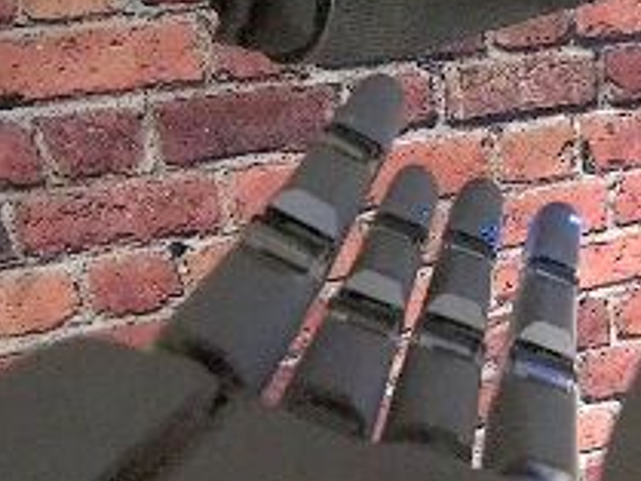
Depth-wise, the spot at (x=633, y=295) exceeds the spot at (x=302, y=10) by 47.4 centimetres.
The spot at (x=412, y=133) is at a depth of 75.4 centimetres.
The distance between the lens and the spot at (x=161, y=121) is 75.9 centimetres.
